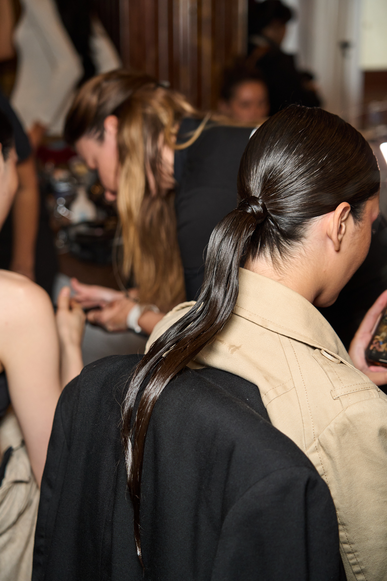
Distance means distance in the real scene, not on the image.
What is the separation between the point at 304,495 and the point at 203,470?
4.4 inches

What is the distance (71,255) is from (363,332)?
4.87ft

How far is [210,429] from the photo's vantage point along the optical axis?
512mm

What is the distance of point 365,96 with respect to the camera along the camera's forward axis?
4355 millimetres

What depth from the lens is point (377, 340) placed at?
2.79ft

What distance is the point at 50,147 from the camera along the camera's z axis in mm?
2795

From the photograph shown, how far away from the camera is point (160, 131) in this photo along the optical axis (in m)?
1.22

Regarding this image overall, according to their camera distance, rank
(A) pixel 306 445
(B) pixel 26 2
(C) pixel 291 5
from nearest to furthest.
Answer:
1. (A) pixel 306 445
2. (B) pixel 26 2
3. (C) pixel 291 5

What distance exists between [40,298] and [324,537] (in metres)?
0.59

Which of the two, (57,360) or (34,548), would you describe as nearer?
(34,548)

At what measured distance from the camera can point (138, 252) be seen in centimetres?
142

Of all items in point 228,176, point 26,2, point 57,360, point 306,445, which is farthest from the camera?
point 26,2

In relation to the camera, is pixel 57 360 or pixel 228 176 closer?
pixel 57 360

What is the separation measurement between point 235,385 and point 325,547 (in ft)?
0.65

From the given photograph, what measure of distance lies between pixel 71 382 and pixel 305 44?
15.6 feet

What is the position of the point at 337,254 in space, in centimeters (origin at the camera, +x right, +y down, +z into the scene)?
(21, -5, 72)

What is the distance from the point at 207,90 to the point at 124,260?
83.3 inches

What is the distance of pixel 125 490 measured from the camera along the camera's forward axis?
0.60 meters

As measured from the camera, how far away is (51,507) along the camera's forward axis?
71 cm

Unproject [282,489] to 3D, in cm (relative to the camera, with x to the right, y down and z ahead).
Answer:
(9, 19, 46)

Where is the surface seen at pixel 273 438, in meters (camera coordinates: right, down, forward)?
(0.08, 0.15, 0.48)

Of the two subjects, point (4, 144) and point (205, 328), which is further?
point (4, 144)

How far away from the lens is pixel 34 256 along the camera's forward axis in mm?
1728
